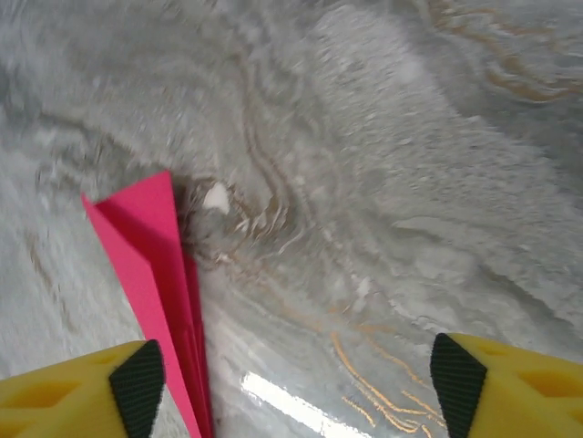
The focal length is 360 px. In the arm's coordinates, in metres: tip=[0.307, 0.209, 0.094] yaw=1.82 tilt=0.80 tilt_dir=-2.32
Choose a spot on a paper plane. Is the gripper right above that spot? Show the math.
Paper plane: at (134, 223)
Where the gripper would land: (381, 327)
Error right in the picture ≈ -0.152 m
Error up in the picture ≈ 0.062 m
Picture right, in the arm's axes = (cos(yaw), sin(yaw)) = (cos(1.82), sin(1.82)) = (-0.247, 0.969)
Picture up, in the arm's axes = (-sin(yaw), cos(yaw)) = (-0.969, -0.247)
Move = error right * picture right + error up * picture up = -0.152 * (-0.247, 0.969) + 0.062 * (-0.969, -0.247) = (-0.023, -0.163) m
Goal = tip + move = (0.307, 0.209) + (-0.023, -0.163) = (0.284, 0.046) m
Length of the move = sqrt((-0.023)^2 + (-0.163)^2) = 0.165 m
Lined up (within 0.02 m)? 0.165 >= 0.02, so no
